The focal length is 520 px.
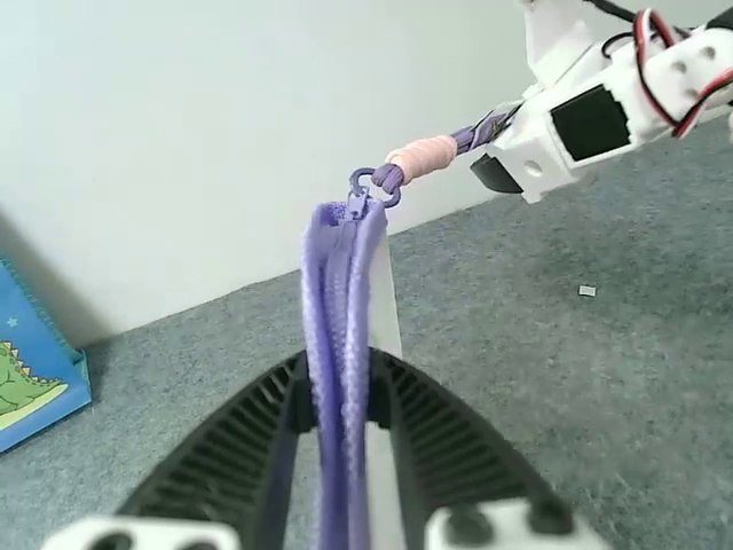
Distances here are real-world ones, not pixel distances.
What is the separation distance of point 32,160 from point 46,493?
1.012ft

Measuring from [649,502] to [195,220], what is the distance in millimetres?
493

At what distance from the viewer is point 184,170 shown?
0.557 metres

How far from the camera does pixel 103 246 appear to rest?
1.904 ft

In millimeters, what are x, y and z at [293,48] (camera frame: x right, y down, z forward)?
(-61, -212, 503)

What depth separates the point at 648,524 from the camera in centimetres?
32.0

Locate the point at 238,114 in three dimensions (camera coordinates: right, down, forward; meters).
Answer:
(-0.122, -0.159, 0.534)

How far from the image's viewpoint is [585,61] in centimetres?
25.6

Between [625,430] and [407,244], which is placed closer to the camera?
[625,430]

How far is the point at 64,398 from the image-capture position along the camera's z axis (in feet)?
1.672

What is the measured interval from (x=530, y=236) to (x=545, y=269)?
4.5 cm

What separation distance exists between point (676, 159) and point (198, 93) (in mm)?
505

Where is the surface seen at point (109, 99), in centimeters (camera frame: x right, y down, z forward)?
(-23.4, -16.0, 49.3)

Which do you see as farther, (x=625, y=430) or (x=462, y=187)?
(x=462, y=187)

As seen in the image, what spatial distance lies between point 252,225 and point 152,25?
0.740ft

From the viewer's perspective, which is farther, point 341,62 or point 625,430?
point 341,62

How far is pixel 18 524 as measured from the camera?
1.318 feet

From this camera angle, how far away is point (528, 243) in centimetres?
49.4

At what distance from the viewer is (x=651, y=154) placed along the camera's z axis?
1.885ft

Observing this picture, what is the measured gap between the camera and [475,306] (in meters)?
0.450

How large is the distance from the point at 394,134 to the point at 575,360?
0.315 m
